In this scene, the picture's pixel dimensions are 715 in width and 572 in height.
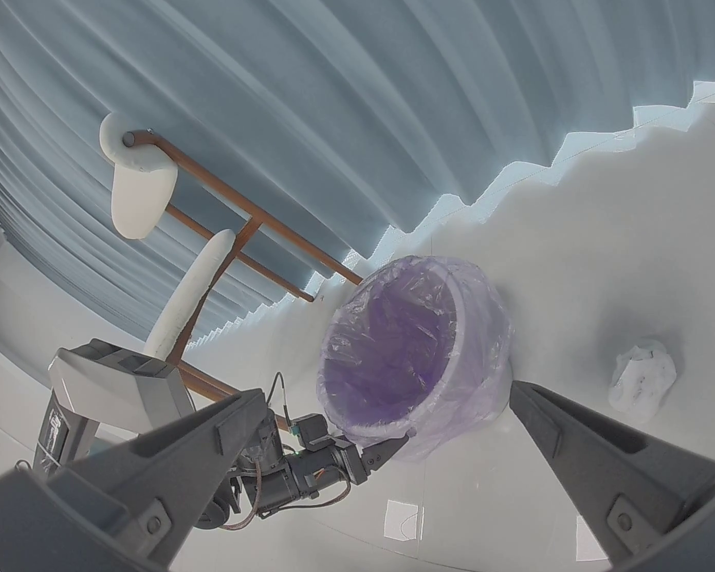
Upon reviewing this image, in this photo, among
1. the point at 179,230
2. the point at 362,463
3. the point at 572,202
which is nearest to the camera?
the point at 362,463

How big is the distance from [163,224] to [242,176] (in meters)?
0.41

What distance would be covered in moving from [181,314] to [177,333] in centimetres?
3.5

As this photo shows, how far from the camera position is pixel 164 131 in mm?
616

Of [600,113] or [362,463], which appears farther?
[600,113]

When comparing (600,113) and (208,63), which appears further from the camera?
(208,63)

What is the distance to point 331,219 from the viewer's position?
0.77 m

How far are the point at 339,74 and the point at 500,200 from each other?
49.7 centimetres

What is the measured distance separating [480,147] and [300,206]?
1.748ft

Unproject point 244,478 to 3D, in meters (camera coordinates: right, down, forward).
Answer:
(-0.126, 0.208, 0.247)

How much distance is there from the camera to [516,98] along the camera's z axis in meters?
0.39

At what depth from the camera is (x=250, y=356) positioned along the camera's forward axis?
1216 millimetres

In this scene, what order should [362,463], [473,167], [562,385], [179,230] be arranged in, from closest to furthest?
[362,463]
[562,385]
[473,167]
[179,230]

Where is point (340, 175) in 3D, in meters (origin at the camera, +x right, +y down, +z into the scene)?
(-0.054, -0.310, 0.714)

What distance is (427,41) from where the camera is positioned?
0.39 meters

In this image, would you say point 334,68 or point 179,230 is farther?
point 179,230

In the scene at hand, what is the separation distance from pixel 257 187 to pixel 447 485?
856 millimetres

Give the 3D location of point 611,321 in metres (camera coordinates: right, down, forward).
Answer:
(0.380, 0.063, 0.295)

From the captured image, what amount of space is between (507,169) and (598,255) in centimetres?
37.3

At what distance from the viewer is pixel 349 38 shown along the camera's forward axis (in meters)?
0.36

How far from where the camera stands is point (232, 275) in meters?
1.12

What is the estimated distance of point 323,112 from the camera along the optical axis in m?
0.53

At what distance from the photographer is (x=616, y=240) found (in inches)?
12.88
